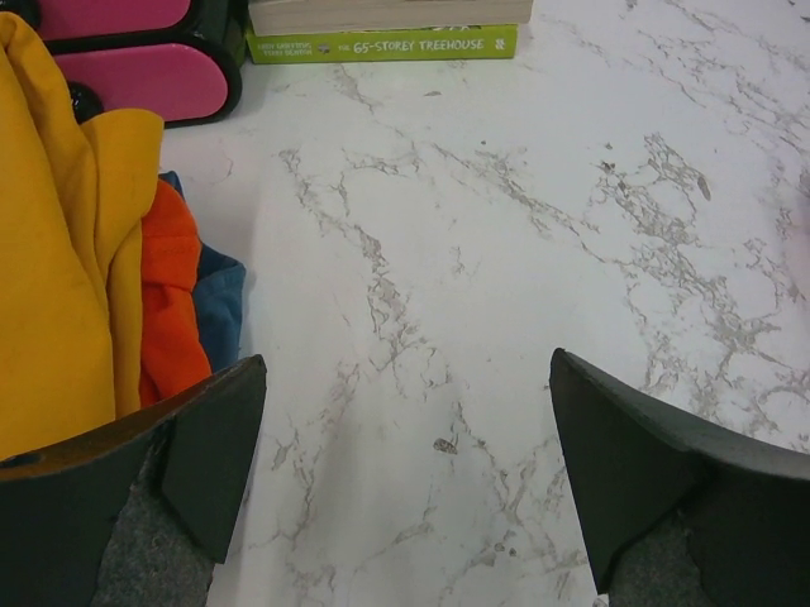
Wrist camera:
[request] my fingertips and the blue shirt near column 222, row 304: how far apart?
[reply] 12.2 centimeters.
